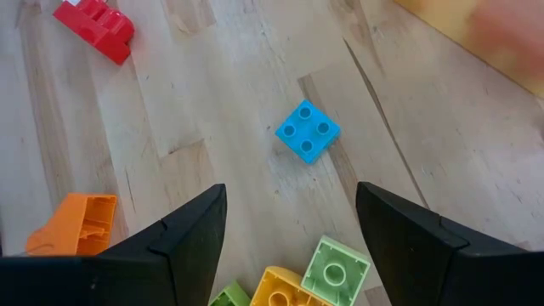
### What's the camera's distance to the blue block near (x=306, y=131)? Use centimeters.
18.5 cm

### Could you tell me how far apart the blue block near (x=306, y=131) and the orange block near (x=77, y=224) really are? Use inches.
7.3 in

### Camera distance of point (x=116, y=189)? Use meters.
0.242 m

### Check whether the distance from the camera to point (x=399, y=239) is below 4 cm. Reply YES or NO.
NO

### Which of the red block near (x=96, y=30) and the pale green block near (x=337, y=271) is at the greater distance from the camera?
the red block

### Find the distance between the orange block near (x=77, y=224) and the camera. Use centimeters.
20.8 cm

